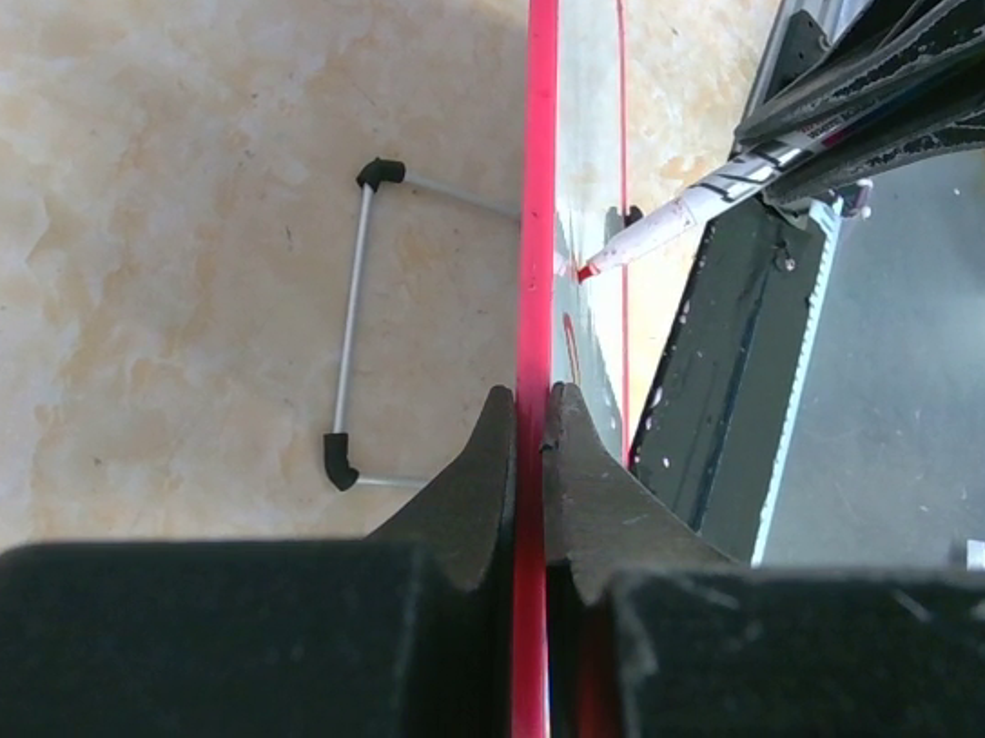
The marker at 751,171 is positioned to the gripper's right.
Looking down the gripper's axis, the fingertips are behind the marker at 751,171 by 6.6cm.
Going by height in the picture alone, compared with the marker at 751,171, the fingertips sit lower.
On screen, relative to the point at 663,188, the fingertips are lower.
